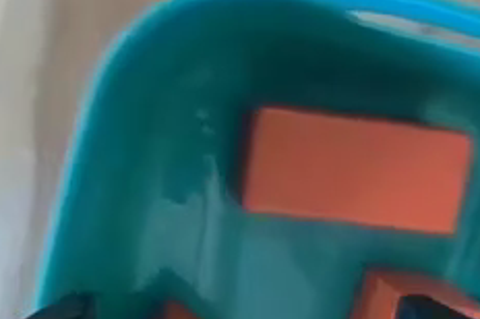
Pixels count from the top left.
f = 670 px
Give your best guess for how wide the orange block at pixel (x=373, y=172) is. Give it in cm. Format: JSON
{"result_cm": 2.9}
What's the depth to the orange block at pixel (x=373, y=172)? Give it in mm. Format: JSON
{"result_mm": 183}
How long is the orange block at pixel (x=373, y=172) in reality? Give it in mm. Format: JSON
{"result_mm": 62}
